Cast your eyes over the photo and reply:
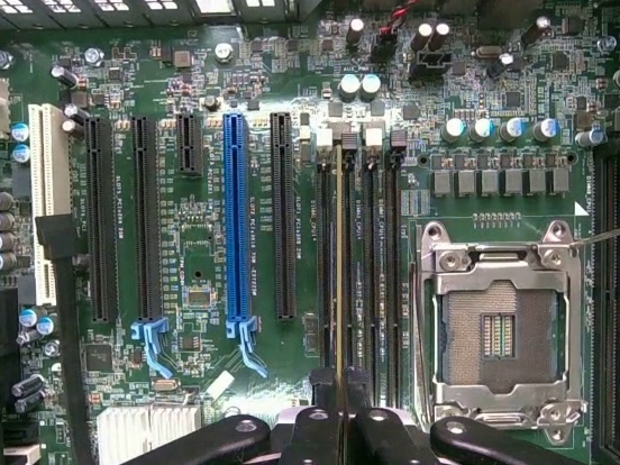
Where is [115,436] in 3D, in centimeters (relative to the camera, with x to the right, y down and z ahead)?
(-8.7, 9.1, 19.3)

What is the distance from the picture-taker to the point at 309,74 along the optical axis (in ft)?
0.66

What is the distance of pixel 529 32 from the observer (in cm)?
19.5

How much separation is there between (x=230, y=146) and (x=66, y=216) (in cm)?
7.5

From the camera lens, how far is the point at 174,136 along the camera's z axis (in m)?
0.20

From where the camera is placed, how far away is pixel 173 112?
0.661 ft

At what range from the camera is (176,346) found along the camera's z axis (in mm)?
201

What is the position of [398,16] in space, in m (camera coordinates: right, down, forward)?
(0.034, -0.084, 0.174)

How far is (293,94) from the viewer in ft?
0.66

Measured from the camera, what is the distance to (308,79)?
0.660 ft

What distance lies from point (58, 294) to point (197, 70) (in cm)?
11.6

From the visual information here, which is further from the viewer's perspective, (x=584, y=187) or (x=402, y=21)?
(x=584, y=187)

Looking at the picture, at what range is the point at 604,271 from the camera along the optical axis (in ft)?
0.64

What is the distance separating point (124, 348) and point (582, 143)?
0.23 m

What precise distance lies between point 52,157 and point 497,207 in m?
0.20

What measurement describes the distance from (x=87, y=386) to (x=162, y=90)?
14.1 cm

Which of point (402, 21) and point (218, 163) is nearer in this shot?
point (402, 21)

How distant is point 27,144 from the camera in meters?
0.20

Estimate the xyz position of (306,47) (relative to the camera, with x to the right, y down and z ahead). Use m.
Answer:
(-0.002, -0.083, 0.201)

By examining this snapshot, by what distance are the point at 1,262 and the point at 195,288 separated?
0.09 meters
